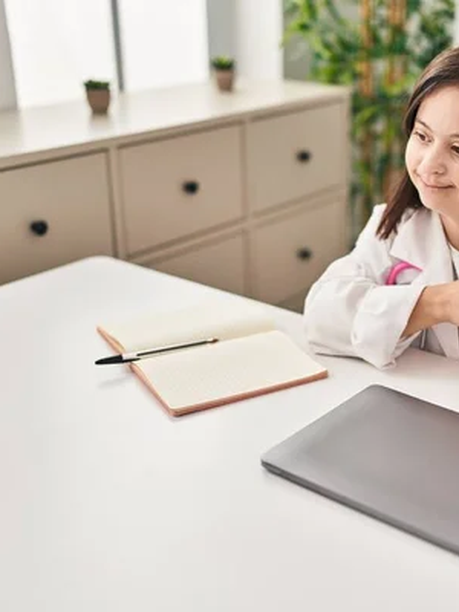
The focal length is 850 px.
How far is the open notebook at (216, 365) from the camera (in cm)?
113.4
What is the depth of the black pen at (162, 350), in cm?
112.5
